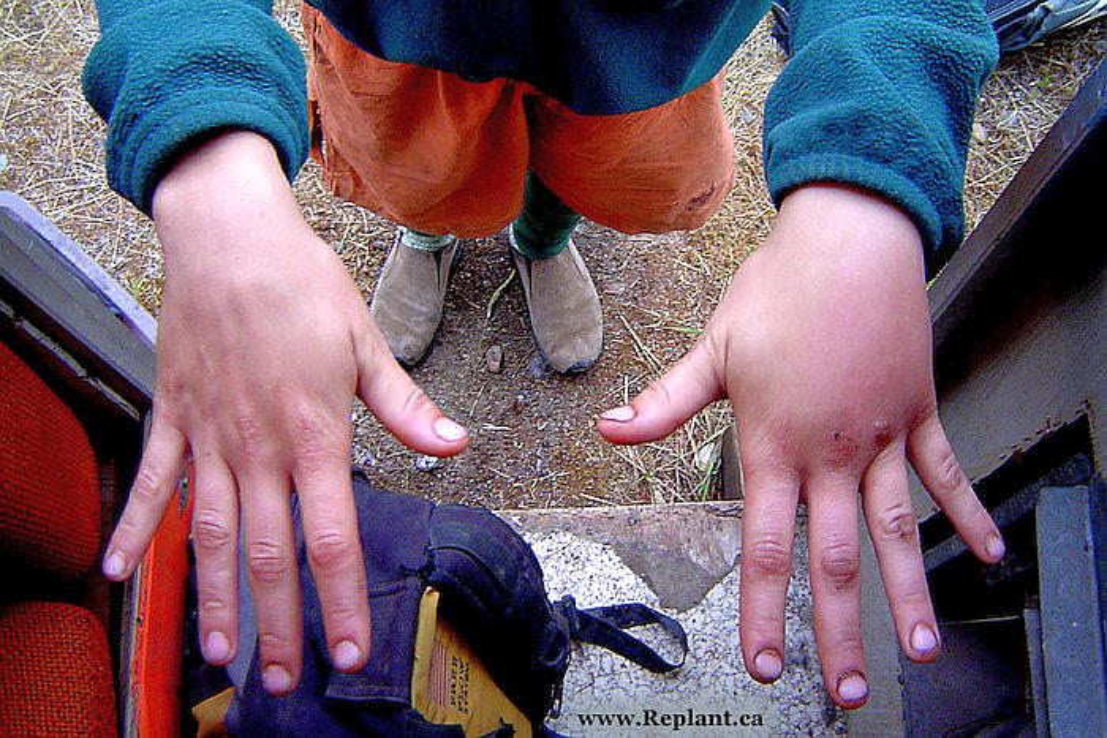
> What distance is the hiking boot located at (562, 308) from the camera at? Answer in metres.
1.587 m
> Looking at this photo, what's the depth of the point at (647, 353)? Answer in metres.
1.654 m
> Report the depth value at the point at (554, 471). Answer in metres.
1.558 m
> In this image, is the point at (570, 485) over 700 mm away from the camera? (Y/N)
Y
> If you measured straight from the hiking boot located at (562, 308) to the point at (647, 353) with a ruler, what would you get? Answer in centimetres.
14.2 cm
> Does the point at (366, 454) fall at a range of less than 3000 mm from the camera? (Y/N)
Y
